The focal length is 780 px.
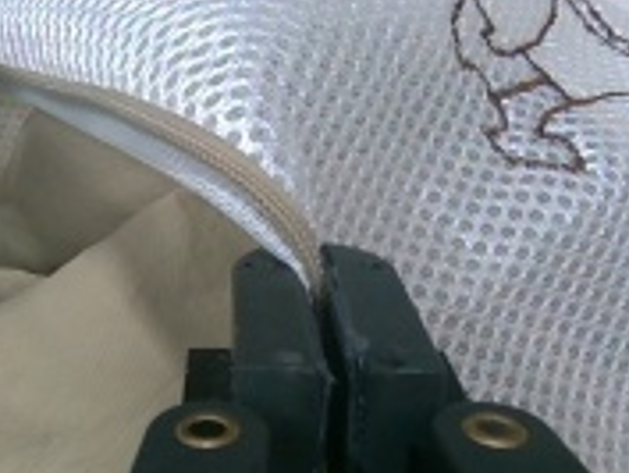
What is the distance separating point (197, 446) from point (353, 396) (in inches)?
0.72

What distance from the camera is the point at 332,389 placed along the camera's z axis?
84 mm

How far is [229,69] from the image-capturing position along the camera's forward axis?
0.132m

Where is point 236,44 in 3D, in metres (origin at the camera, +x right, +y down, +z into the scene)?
(-0.014, -0.034, 0.137)

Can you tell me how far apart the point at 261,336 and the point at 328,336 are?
10mm

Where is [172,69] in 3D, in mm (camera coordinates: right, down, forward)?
(-25, -29, 134)

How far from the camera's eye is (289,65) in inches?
5.98

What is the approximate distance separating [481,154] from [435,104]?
0.015 meters

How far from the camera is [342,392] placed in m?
0.082

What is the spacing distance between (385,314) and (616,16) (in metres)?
0.222

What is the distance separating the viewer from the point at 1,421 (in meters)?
0.145

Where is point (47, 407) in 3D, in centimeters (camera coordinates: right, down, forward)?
(-5.3, 3.4, 14.8)

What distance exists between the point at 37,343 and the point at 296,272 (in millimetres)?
73

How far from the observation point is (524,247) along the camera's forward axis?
0.174 meters

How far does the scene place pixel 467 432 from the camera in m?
0.073

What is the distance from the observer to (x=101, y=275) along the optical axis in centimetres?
16.1

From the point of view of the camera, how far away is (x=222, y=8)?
0.499 feet
